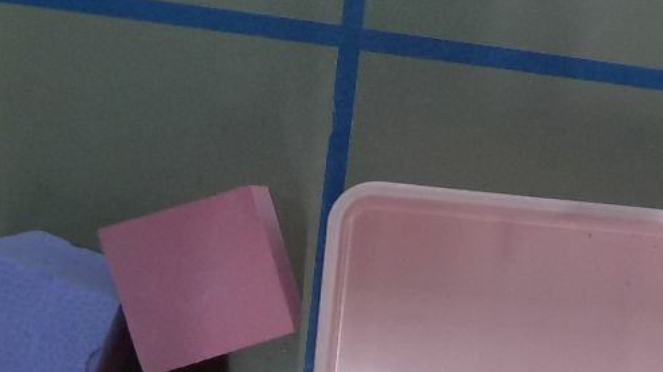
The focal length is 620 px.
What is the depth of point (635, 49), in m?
0.30
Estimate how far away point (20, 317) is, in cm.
23.2
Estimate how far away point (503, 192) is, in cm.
30.4
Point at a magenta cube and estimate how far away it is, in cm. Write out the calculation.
Location: (204, 280)
Edge pixels: (181, 205), (225, 352)
Size in pixels = sqrt((225 - 181)^2 + (352 - 205)^2) = 153 px
True size: about 5.9 cm
Distance = focal length * true size / size in pixels = 620 * 5.9 / 153 = 23.9 cm
